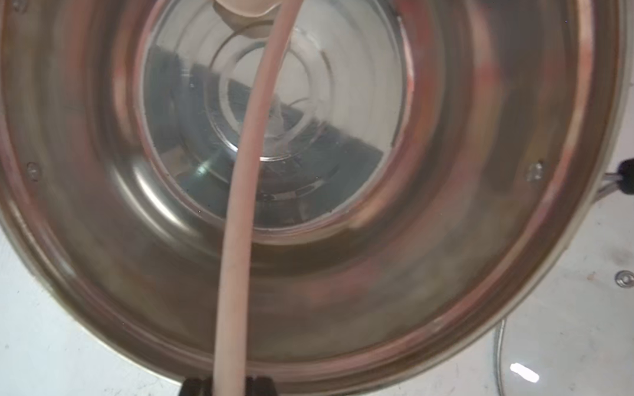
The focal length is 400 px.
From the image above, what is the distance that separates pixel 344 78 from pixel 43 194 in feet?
0.638

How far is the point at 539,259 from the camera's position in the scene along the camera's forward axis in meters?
0.179

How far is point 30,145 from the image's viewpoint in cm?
17.2

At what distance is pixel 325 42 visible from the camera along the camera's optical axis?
0.266m

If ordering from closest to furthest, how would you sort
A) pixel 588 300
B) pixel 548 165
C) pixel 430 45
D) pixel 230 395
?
pixel 230 395
pixel 548 165
pixel 430 45
pixel 588 300

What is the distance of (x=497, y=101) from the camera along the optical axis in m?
0.208

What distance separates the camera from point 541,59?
7.41 inches

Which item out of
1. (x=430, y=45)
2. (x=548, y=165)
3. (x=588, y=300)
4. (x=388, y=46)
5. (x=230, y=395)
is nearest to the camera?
(x=230, y=395)

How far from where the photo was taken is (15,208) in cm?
16.0

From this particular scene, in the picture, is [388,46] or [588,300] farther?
[588,300]

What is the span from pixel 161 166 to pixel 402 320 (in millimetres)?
177

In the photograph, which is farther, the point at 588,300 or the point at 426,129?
the point at 588,300

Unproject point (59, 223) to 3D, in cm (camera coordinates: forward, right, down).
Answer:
(17.9, -12.9, 1.2)

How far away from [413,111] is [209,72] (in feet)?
0.448

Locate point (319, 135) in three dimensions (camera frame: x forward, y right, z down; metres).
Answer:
(0.278, -0.001, -0.041)

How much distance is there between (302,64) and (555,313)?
0.241 metres

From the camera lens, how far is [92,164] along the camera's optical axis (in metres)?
0.214

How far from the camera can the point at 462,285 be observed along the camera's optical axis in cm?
19.4

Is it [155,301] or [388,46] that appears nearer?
[155,301]

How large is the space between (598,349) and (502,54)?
0.763 feet

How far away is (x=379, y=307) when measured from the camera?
204mm

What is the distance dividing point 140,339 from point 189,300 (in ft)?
0.120

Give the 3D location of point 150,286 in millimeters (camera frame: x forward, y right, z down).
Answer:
(200, -89, 44)
